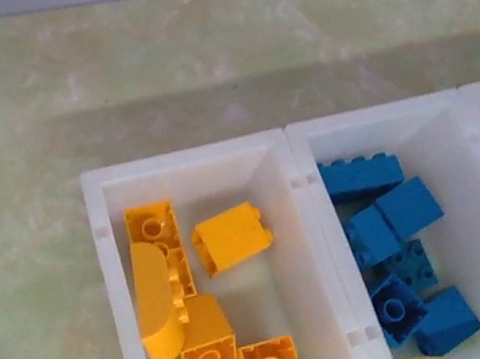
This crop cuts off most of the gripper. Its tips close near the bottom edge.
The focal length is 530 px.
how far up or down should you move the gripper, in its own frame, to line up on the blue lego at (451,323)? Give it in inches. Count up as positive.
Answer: -7
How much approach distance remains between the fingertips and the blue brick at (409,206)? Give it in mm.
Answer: 233
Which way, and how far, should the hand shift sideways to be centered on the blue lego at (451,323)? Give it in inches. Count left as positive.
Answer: -7
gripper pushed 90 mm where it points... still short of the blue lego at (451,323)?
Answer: Yep
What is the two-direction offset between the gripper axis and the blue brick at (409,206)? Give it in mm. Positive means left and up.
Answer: [-141, -111]
